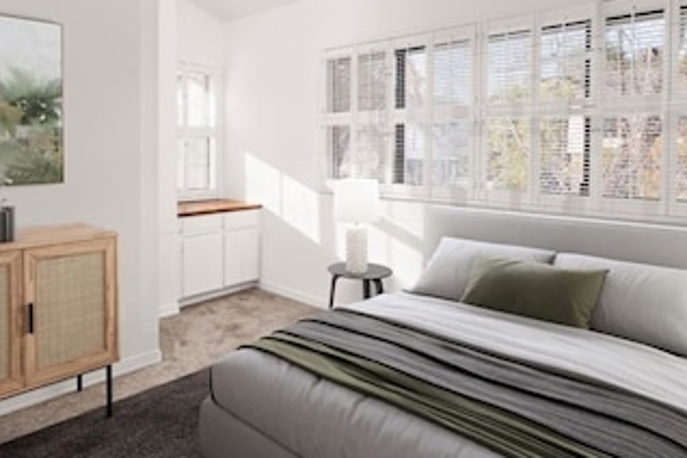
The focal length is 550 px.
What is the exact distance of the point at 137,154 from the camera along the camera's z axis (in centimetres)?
333

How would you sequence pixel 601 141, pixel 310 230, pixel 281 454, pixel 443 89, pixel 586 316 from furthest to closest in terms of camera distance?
1. pixel 310 230
2. pixel 443 89
3. pixel 601 141
4. pixel 586 316
5. pixel 281 454

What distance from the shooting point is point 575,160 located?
3.42 meters

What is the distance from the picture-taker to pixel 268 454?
84.9 inches

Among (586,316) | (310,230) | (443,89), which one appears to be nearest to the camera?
(586,316)

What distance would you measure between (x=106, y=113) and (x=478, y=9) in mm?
2491

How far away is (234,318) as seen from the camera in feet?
14.6

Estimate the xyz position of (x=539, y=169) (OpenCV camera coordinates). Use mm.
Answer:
(1166, -393, 3564)

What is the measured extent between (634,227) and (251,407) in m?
2.17

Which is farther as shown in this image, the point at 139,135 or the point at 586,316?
the point at 139,135

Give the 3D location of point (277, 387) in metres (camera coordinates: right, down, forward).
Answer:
(-0.27, 0.58, 2.15)

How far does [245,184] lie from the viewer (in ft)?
17.3

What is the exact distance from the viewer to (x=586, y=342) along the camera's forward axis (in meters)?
2.61

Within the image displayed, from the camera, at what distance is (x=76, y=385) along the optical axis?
3.17 meters

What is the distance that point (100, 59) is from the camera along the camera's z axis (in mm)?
3052

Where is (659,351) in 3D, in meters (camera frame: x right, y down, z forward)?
(1.31, 0.49, 2.64)

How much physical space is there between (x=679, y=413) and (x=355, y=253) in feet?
7.53

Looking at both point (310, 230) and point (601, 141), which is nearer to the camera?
point (601, 141)

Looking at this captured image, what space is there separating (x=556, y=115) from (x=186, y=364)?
2.75 metres

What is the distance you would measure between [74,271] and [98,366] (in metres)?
0.51

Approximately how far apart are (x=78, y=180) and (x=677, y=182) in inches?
128

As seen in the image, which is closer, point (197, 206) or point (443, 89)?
point (443, 89)

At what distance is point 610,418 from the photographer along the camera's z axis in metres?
1.92
